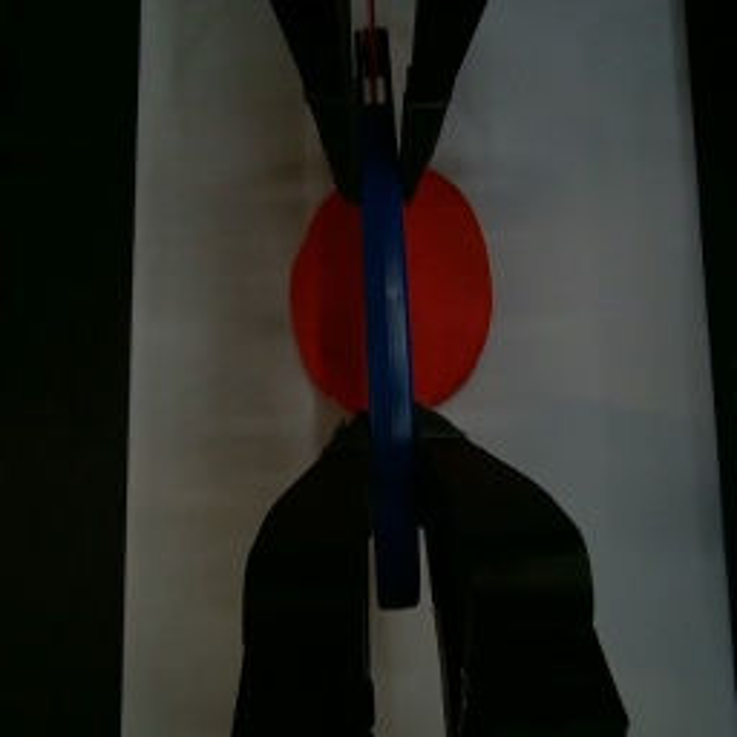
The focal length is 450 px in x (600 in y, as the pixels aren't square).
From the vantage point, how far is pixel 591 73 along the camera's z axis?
0.728ft

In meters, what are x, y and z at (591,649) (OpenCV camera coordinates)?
(0.035, 0.033, 0.071)

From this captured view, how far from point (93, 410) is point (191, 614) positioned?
0.090 metres

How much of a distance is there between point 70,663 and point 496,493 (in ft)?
0.730

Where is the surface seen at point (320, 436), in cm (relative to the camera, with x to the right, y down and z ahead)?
(-2.3, 2.4, 21.0)

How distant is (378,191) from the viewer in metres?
0.127

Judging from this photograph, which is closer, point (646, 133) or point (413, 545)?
point (413, 545)

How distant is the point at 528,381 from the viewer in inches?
8.09

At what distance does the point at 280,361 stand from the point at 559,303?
0.435 feet

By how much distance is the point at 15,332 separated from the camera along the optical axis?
8.89 inches

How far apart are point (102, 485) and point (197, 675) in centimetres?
8.2

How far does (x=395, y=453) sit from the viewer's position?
11.6 centimetres

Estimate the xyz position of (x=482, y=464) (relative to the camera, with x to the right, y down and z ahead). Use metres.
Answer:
(0.024, 0.016, 0.096)

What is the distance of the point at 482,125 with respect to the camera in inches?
8.81

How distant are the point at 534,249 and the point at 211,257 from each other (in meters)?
0.158

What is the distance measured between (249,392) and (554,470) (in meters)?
0.143

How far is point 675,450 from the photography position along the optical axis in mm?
196

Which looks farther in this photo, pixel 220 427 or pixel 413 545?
pixel 220 427

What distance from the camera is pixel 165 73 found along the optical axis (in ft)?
0.802

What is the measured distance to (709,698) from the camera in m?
0.183

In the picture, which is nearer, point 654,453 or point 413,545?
point 413,545
